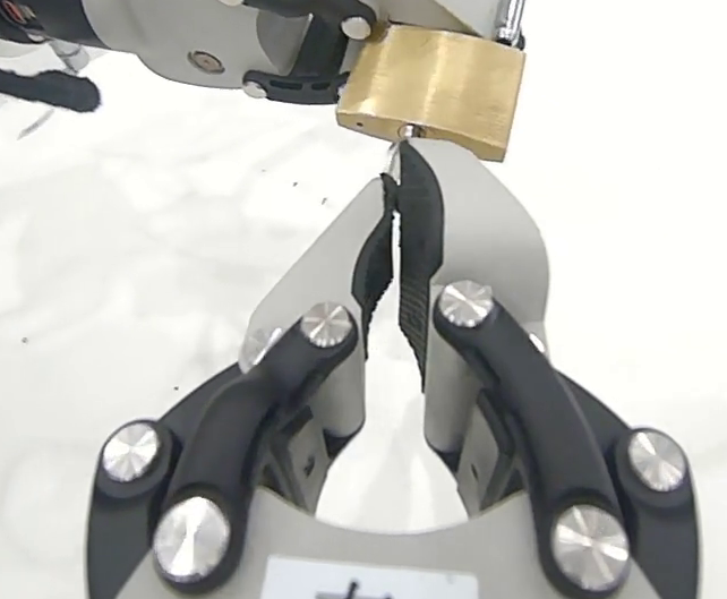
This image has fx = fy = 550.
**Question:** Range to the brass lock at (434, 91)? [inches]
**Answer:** About 5.2 inches

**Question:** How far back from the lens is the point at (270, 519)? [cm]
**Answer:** About 7.3 centimetres

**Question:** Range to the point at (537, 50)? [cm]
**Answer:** About 33.4 centimetres

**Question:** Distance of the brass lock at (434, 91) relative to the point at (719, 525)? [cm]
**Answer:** About 21.7 centimetres

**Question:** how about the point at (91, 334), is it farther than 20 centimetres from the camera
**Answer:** Yes

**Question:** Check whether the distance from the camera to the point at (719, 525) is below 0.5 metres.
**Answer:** Yes

